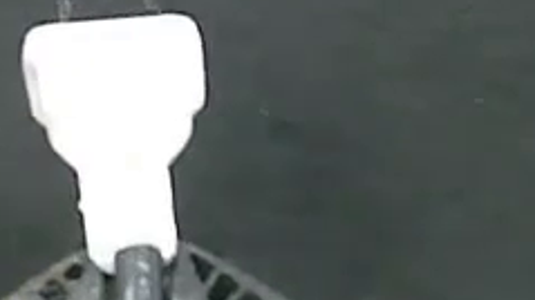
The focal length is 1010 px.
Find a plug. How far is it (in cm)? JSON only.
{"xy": [115, 86], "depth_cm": 12.3}
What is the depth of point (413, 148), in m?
0.213
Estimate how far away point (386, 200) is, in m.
0.208
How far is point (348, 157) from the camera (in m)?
0.211
